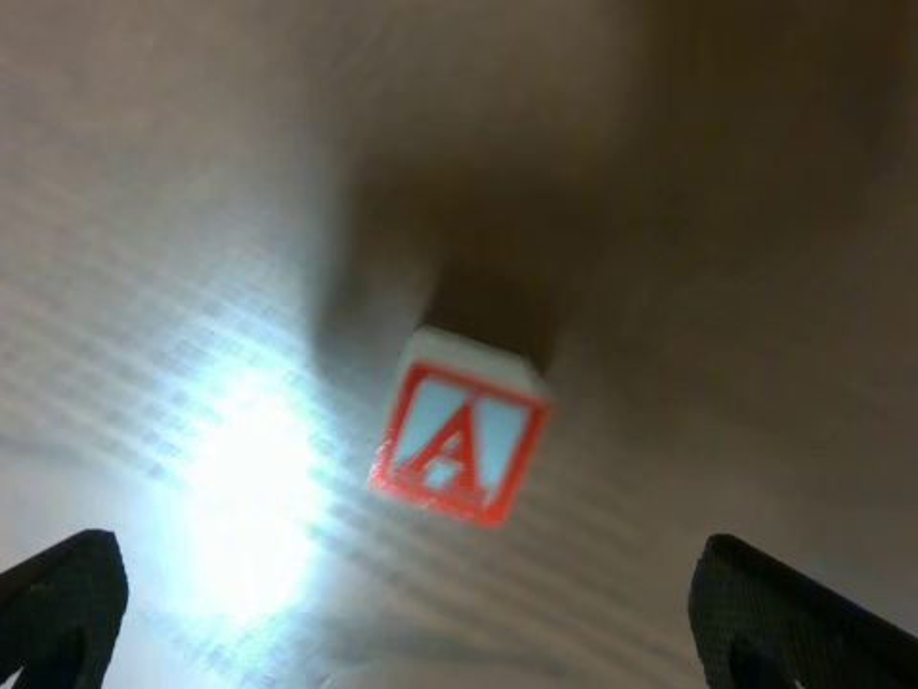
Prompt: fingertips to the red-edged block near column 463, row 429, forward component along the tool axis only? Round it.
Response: 3 cm

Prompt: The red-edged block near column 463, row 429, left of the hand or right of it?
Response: right

